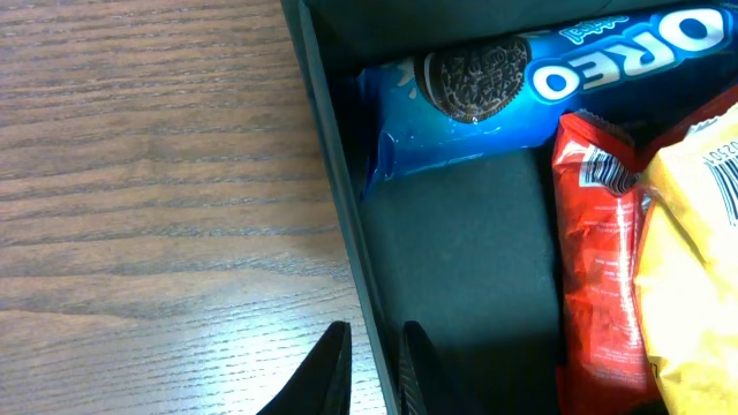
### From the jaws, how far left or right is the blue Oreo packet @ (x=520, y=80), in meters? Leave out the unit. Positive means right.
+0.052

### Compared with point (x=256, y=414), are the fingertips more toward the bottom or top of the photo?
Top.

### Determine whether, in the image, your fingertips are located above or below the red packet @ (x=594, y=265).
Below.

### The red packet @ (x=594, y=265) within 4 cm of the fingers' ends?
Nope.

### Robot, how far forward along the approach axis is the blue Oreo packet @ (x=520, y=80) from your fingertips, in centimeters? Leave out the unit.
6.5

